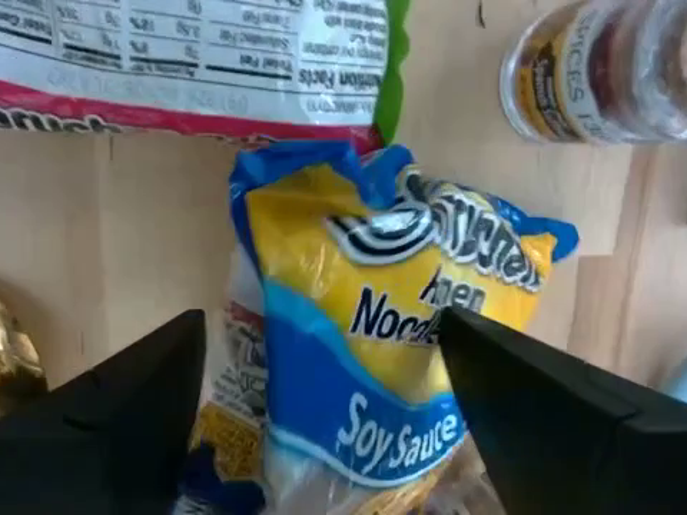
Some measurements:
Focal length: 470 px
1. In a 180-degree rotated copy of this photo, is the gripper to the right of the small jar located at <627, 70>?
yes
2. Is the small jar located at <627, 70> in the direction the gripper goes when it moves right in the camera image?
yes
3. Ranking the objects by how close they appear to the image's bottom edge, closest first, does the small jar located at <627, 70> rank above the blue-and-yellow noodle packet located at <379, 243>?
no
4. A scanner reads this picture one horizontal line at a time, beginning with the bottom line. Which of the small jar located at <627, 70> or the blue-and-yellow noodle packet located at <379, 243> does it reach first?
the blue-and-yellow noodle packet
